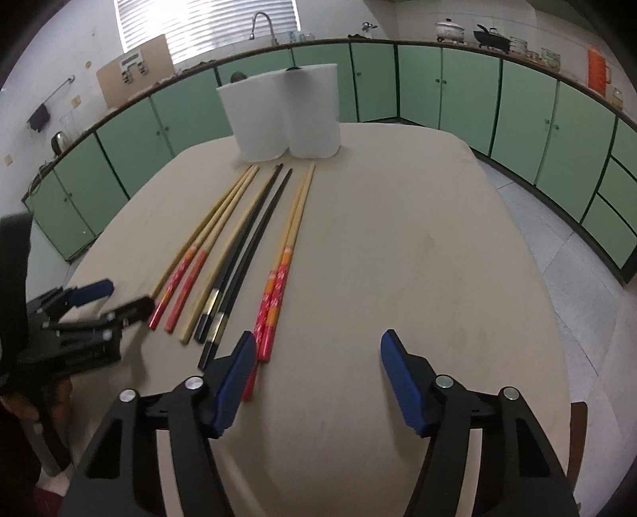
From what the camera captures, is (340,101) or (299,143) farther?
(340,101)

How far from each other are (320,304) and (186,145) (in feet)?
5.358

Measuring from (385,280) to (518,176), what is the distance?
156.5 cm

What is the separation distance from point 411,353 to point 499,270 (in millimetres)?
98

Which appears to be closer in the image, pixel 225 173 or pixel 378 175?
pixel 378 175

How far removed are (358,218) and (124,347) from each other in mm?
228

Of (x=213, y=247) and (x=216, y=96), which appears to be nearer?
(x=213, y=247)

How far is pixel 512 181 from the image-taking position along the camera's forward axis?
3.519ft

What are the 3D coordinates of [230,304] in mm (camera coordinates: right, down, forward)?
(-60, 23, 159)

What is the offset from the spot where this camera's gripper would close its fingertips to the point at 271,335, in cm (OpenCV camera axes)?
(-2.9, 0.2, 1.1)

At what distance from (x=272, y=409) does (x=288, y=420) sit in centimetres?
1.1

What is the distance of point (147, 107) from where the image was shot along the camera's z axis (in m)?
0.949

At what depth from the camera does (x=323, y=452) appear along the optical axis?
9.6 centimetres

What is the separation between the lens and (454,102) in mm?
1161

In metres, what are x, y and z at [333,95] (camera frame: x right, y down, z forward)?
(0.018, -0.203, 0.230)

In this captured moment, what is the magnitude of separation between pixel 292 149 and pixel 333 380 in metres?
0.281

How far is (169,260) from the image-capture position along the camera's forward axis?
20.6cm

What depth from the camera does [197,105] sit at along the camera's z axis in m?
1.113

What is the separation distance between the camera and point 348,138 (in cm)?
32.8

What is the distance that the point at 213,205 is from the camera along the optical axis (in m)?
0.252

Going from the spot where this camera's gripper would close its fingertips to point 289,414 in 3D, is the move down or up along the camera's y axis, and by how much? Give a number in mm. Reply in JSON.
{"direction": "down", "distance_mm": 38}

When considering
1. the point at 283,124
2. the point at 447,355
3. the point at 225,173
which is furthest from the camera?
the point at 225,173

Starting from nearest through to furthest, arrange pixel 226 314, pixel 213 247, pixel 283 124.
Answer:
pixel 226 314 < pixel 213 247 < pixel 283 124

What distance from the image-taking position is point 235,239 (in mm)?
203

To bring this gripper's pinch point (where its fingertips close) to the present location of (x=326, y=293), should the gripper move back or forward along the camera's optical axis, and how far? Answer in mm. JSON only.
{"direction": "forward", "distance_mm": 28}

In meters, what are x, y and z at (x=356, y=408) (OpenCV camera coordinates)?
(0.019, 0.070, 0.109)

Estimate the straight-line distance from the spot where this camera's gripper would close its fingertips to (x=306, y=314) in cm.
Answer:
2.4
